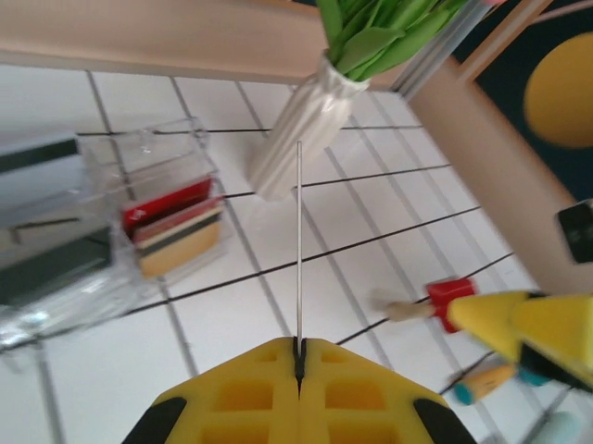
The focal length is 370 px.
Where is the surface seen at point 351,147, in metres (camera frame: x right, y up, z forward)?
(0.092, 0.125, 0.595)

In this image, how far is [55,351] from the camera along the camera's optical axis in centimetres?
27.3

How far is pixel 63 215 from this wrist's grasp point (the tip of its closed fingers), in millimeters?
230

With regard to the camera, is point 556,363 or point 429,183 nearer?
point 556,363

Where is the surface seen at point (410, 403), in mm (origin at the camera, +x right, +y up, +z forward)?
(20, -31, 62)

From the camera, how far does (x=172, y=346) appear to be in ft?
1.029

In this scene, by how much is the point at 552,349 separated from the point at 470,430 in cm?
30.0

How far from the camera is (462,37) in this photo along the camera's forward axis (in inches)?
28.24

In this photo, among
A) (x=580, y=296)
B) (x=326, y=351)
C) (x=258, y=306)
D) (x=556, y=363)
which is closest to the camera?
(x=326, y=351)

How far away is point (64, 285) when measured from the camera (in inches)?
10.42

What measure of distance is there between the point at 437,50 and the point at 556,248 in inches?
17.60

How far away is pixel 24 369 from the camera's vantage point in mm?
259

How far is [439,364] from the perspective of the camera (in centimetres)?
43.9

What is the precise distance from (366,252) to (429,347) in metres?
0.138

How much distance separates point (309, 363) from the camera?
0.077 metres

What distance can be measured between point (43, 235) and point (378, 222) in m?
0.406

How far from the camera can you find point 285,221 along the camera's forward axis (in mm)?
447

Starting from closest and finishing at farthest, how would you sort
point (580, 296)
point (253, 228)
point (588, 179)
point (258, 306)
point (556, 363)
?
point (580, 296)
point (556, 363)
point (258, 306)
point (253, 228)
point (588, 179)

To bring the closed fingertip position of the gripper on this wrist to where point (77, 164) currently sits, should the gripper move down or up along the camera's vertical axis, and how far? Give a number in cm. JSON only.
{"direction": "up", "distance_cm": 7.7}

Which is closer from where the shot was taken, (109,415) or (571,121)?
(109,415)

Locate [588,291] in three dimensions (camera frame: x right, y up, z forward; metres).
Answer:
(0.507, -0.117, 0.625)

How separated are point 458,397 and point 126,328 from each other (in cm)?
36.8

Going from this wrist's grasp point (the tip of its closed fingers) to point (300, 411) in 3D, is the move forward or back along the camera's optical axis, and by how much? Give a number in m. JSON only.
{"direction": "back", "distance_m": 0.034}

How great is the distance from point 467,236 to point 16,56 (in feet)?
2.185

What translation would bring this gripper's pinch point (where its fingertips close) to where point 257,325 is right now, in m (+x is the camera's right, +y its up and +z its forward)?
(-0.038, -0.065, 0.265)

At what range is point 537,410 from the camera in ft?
1.557

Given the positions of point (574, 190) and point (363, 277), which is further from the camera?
point (574, 190)
